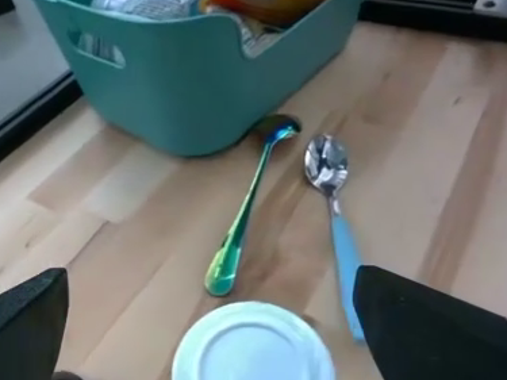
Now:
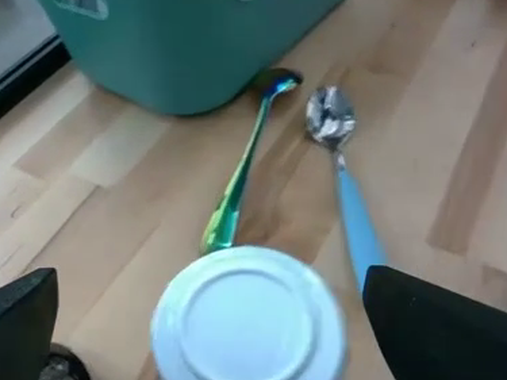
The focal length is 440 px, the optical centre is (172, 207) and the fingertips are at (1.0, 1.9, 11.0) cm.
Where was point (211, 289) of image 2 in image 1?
[223, 339]
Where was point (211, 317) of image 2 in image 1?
[224, 364]
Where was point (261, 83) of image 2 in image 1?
[263, 128]
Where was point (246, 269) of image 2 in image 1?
[254, 323]
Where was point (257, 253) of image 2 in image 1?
[263, 309]
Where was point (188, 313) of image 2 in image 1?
[204, 359]
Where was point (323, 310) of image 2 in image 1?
[319, 361]
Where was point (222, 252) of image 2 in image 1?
[232, 305]
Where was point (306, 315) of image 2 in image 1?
[305, 365]
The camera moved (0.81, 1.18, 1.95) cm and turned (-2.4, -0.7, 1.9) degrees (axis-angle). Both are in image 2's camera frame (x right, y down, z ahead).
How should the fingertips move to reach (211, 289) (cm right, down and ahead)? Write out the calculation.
Same point in image 1: (223, 339)
Lens distortion: small
With the camera's turn undone = (223, 339) rotated by (2.4, 0.7, -1.9) degrees = (232, 318)
Disparity in y = 318 − 289 = 29 px
Pixels from centre = 318 − 207 = 111 px
Depth = (focal length × move down − pixels from centre × move ahead) / disparity = (440 × 1.18 − 111 × 1.95) / 29 = (519.2 − 216.45) / 29 = 302.75 / 29 = 10.4 cm
Right of the camera = (x − centre x) × depth / focal length = (211 − 172) × 10.4 / 440 = 0.9 cm
Down from the camera = (y − centre y) × depth / focal length = (289 − 207) × 10.4 / 440 = 1.9 cm
From the fingertips = (right, down, depth) − fingertips = (0.9, 1.9, 10.4) − (1.0, 1.9, 11.0) = (-0.1, 0.0, -0.6) cm
Between the fingers? yes
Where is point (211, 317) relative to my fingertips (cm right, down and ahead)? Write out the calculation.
Same point in image 1: (224, 364)
Lens distortion: small
With the camera's turn undone = (224, 364) rotated by (2.4, 0.7, -1.9) degrees = (234, 342)
Disparity in y = 342 − 317 = 25 px
Pixels from centre = 342 − 207 = 135 px
Depth = (focal length × move down − pixels from centre × move ahead) / disparity = (440 × 1.18 − 135 × 1.95) / 25 = (519.2 − 263.25) / 25 = 255.95 / 25 = 10.2 cm
Right of the camera = (x − centre x) × depth / focal length = (211 − 172) × 10.2 / 440 = 0.9 cm
Down from the camera = (y − centre y) × depth / focal length = (317 − 207) × 10.2 / 440 = 2.5 cm
From the fingertips = (right, down, depth) − fingertips = (0.9, 2.5, 10.2) − (1.0, 1.9, 11.0) = (-0.1, 0.6, -0.8) cm
Between the fingers? yes
